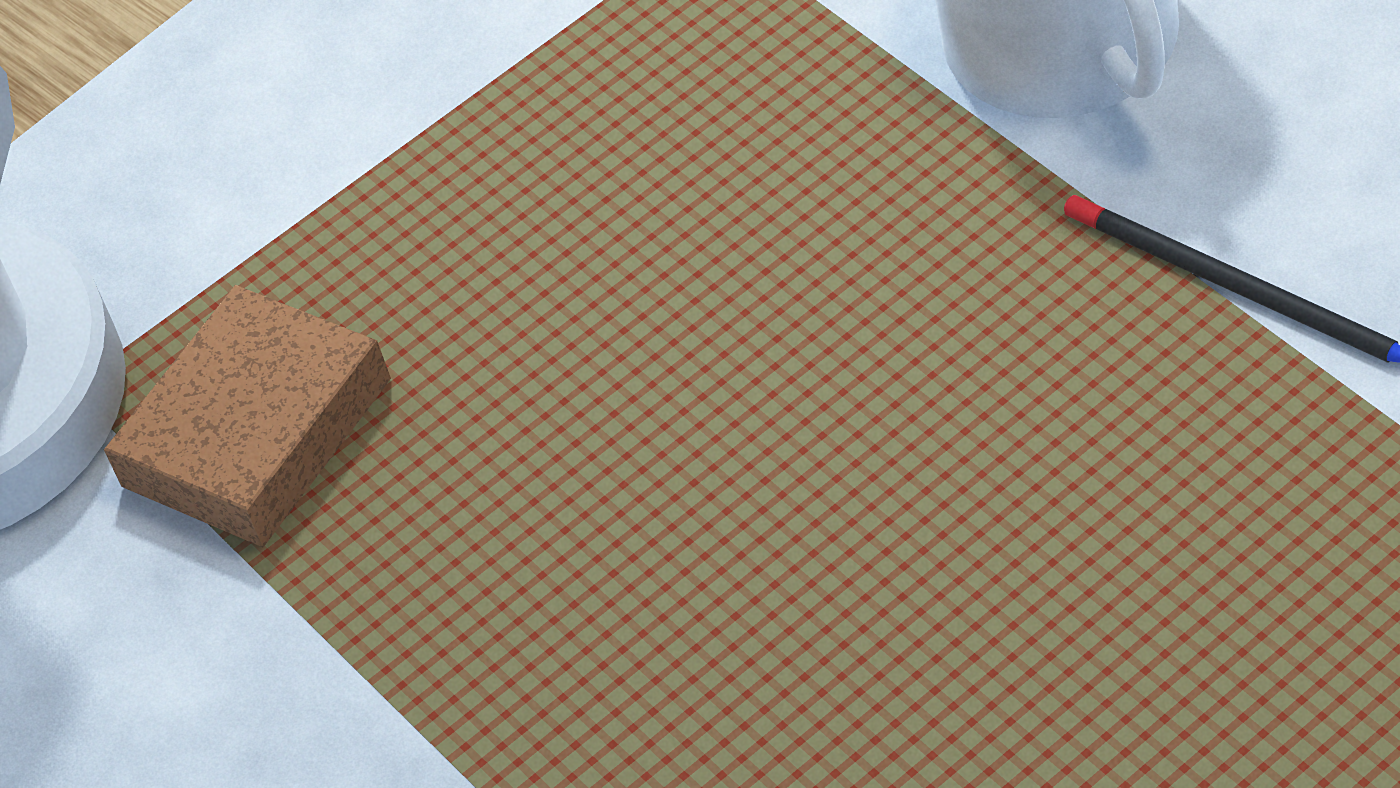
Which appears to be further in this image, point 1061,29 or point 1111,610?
point 1061,29

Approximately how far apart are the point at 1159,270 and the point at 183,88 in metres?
0.404

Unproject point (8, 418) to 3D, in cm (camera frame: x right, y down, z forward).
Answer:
(-25.0, 0.9, 131.9)

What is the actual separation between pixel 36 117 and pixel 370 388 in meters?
1.146

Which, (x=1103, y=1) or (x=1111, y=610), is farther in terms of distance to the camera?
(x=1103, y=1)

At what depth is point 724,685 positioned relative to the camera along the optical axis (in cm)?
124.2

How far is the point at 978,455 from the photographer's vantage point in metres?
1.284

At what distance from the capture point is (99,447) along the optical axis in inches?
52.90

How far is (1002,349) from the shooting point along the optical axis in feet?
4.302

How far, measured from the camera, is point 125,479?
52.29 inches

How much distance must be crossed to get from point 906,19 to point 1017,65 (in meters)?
0.076

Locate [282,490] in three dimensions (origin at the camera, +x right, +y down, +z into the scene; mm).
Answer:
(-149, 35, 1307)

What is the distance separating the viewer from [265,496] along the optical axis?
1.298m

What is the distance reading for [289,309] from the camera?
134.4 centimetres

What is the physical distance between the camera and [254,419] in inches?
51.74

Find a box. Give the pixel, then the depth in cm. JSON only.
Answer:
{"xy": [248, 415], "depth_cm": 131.6}

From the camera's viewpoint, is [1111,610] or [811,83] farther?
[811,83]

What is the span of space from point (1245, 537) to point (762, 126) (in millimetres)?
268
